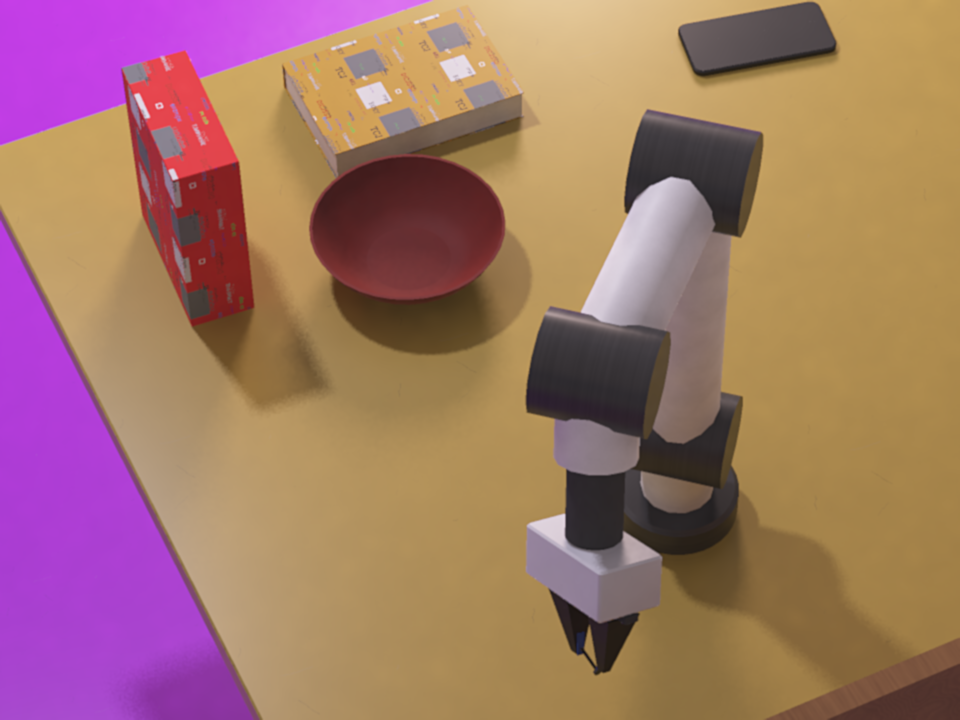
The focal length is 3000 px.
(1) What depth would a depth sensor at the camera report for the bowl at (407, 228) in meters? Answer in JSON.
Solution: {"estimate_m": 2.9}
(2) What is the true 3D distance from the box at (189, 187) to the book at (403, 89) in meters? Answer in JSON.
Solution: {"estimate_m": 0.4}
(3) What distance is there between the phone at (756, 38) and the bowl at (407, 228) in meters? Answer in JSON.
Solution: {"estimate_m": 0.4}
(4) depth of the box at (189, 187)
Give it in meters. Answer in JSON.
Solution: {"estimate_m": 2.7}
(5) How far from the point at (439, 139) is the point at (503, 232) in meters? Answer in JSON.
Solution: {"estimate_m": 0.2}
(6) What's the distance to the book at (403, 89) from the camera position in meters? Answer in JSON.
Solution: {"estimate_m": 3.0}
